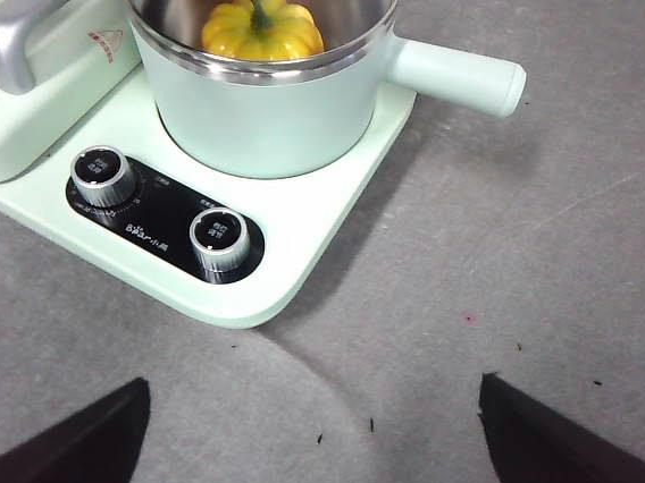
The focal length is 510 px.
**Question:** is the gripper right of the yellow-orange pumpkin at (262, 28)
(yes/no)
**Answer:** Yes.

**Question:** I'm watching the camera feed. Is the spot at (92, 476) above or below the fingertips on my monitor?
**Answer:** Below.

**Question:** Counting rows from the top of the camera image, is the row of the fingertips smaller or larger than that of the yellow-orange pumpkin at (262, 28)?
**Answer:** Larger.

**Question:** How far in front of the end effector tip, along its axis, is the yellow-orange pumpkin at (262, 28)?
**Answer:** 9.9 in.

